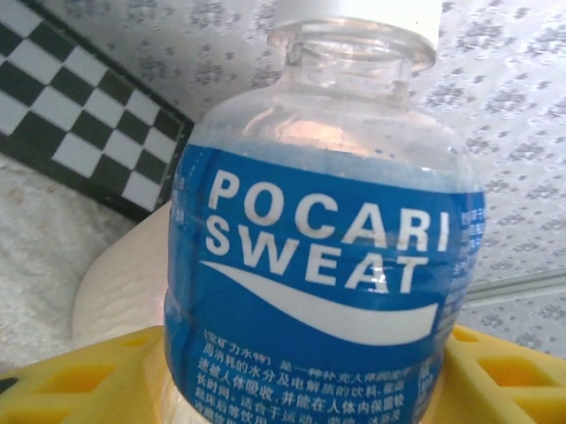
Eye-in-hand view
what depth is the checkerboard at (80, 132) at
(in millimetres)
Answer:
~391 millimetres
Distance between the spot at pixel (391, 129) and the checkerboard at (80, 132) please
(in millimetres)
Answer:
~420 millimetres
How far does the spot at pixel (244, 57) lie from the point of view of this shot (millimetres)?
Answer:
~491 millimetres
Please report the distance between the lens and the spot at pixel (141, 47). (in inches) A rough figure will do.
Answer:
~19 inches
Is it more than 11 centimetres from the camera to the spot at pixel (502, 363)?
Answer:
no
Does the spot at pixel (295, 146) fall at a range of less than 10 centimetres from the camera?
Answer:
yes
